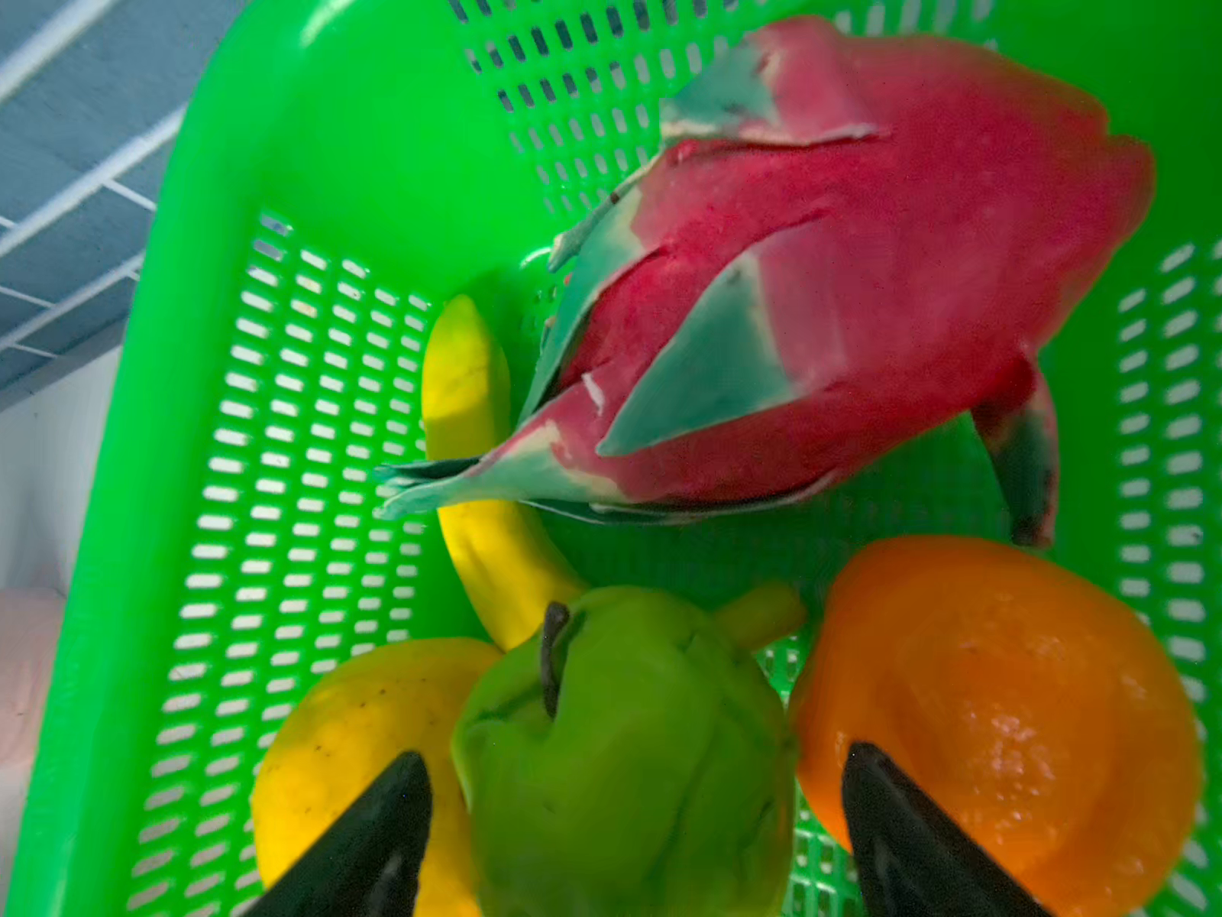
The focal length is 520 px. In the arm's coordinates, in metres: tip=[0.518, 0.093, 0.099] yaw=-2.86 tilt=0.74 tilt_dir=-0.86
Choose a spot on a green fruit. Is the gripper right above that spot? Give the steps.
Green fruit: at (628, 797)
Spot straight below the gripper: (623, 774)
Gap right in the image ≈ 0.007 m
Gap up in the image ≈ 0.001 m
Image right, in the arm's axes = (cos(yaw), sin(yaw)) = (cos(-2.86), sin(-2.86)) = (-0.961, -0.278)
Image up, in the arm's axes = (-sin(yaw), cos(yaw)) = (0.278, -0.961)
Move = gap right × image right + gap up × image up = 0.007 × (-0.961, -0.278) + 0.001 × (0.278, -0.961) = (-0.006, -0.003) m
New position = tip + move = (0.518, 0.093) + (-0.006, -0.003) = (0.512, 0.090) m
Length of the move = √((-0.006)² + (-0.003)²) = 0.007 m
Lined up (within 0.02 m)? 0.007 < 0.02, so yes
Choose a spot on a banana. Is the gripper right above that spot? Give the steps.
Banana: at (517, 575)
Spot straight below the gripper: (623, 774)
Gap right in the image ≈ -0.047 m
Gap up in the image ≈ 0.034 m
Image right, in the arm's axes = (cos(yaw), sin(yaw)) = (cos(-2.86), sin(-2.86)) = (-0.961, -0.278)
Image up, in the arm's axes = (-sin(yaw), cos(yaw)) = (0.278, -0.961)
Move = gap right × image right + gap up × image up = -0.047 × (-0.961, -0.278) + 0.034 × (0.278, -0.961) = (0.055, -0.020) m
New position = tip + move = (0.518, 0.093) + (0.055, -0.020) = (0.573, 0.073) m
Length of the move = √(0.055² + (-0.020)²) = 0.059 m
Lined up (within 0.02 m)? 0.059 ≥ 0.02, so no
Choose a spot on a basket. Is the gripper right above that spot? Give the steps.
Basket: at (399, 138)
Spot straight below the gripper: (623, 774)
Gap right in the image ≈ -0.067 m
Gap up in the image ≈ 0.149 m
Image right, in the arm's axes = (cos(yaw), sin(yaw)) = (cos(-2.86), sin(-2.86)) = (-0.961, -0.278)
Image up, in the arm's axes = (-sin(yaw), cos(yaw)) = (0.278, -0.961)
Move = gap right × image right + gap up × image up = -0.067 × (-0.961, -0.278) + 0.149 × (0.278, -0.961) = (0.106, -0.125) m
New position = tip + move = (0.518, 0.093) + (0.106, -0.125) = (0.624, -0.032) m
Length of the move = √(0.106² + (-0.125)²) = 0.164 m
Lined up (within 0.02 m)? 0.164 ≥ 0.02, so no
